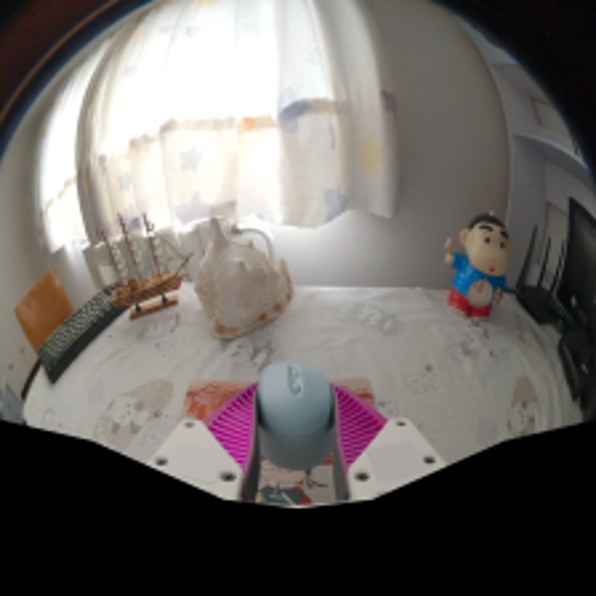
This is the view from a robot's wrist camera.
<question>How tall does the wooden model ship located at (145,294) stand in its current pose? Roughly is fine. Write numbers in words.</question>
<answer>Fifteen centimetres</answer>
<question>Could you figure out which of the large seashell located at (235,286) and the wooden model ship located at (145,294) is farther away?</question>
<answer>The wooden model ship</answer>
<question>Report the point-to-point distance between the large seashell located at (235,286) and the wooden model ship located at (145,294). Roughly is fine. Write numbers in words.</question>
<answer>Twenty-three centimetres</answer>
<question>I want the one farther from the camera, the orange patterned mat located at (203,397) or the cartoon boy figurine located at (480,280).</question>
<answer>The cartoon boy figurine</answer>
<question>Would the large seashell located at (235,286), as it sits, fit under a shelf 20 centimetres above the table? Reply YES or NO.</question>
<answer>YES</answer>
